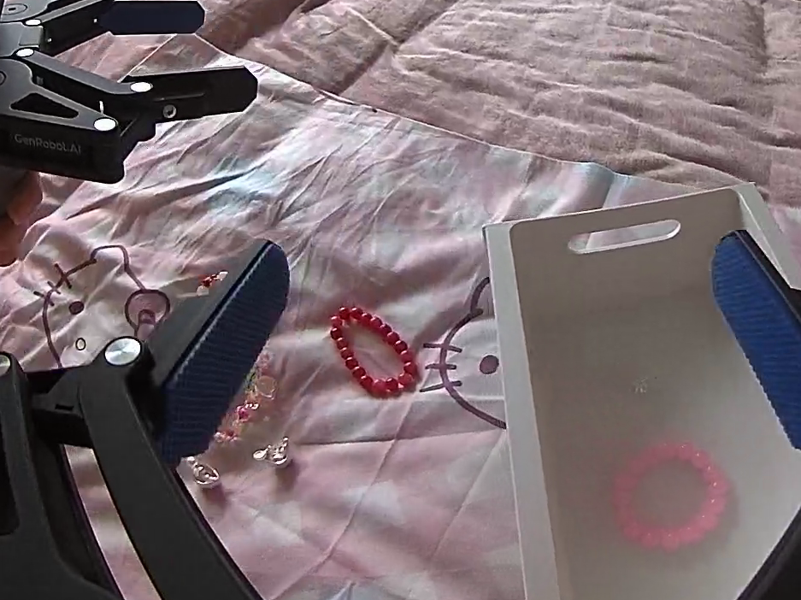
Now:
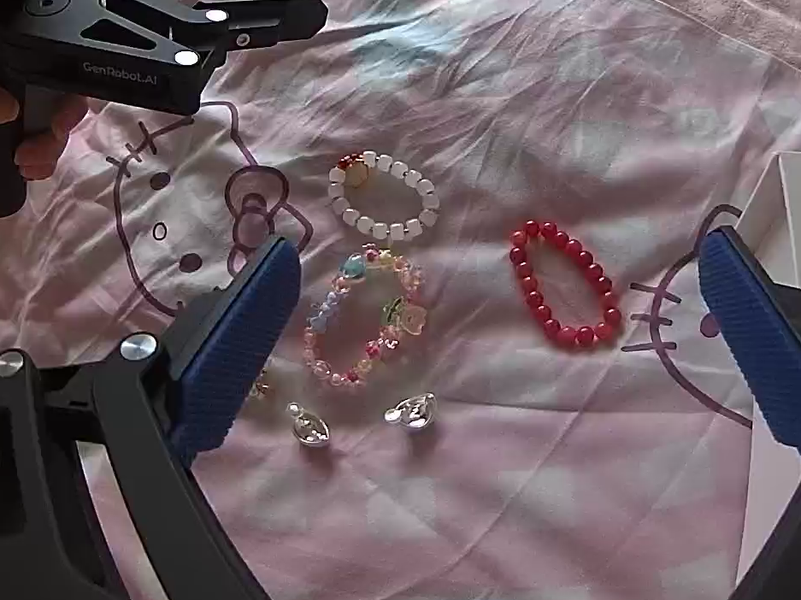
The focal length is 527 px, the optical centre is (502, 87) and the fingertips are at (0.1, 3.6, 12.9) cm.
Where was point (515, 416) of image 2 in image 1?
[350, 449]
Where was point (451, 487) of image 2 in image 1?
[311, 505]
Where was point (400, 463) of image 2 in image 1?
[272, 493]
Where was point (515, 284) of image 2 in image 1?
[337, 354]
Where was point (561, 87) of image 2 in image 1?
[359, 208]
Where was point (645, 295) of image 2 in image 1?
[434, 350]
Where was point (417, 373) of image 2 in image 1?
[276, 427]
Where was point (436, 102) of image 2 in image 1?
[268, 231]
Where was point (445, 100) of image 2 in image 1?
[275, 229]
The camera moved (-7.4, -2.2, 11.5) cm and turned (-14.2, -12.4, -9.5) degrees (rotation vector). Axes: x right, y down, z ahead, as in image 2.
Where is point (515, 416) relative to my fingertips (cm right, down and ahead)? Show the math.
Match in image 1: (350, 449)
Lens distortion: too large to triangulate
Depth ≈ 23.5 cm
Right of the camera ≈ 0.7 cm
Down from the camera ≈ 17.1 cm
Offset = (right, down, depth) - fingertips = (0.7, 17.1, 23.5) - (0.1, 3.6, 12.9) = (0.6, 13.5, 10.6) cm
If I closed now, would that point be between the fingertips? no
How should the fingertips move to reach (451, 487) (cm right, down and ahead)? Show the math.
Match in image 1: (311, 505)
Lens distortion: too large to triangulate
Depth ≈ 20.9 cm
Right of the camera ≈ -2.5 cm
Down from the camera ≈ 20.2 cm
Offset = (right, down, depth) - fingertips = (-2.5, 20.2, 20.9) - (0.1, 3.6, 12.9) = (-2.6, 16.6, 8.0) cm
If I closed now, would that point be between the fingertips? no
